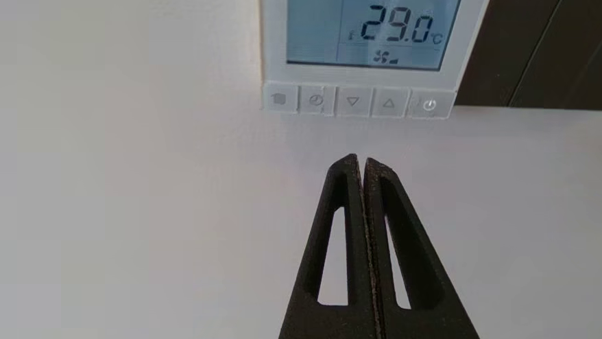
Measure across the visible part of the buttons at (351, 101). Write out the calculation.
True span ≈ 1.5 cm
Endpoints: (337, 101), (371, 102)
Span in pixels = √((371 - 337)² + (102 - 101)²) = 34 px
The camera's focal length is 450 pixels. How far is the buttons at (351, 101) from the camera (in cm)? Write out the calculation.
Distance = focal length × true span / span in pixels = 450 × 1.5 / 34 = 19.9 cm
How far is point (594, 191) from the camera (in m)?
0.27
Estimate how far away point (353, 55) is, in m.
0.18
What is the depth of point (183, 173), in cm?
23.5
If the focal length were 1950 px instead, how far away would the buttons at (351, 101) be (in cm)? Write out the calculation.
Distance = focal length × true span / span in pixels = 1950 × 1.5 / 34 = 86.0 cm
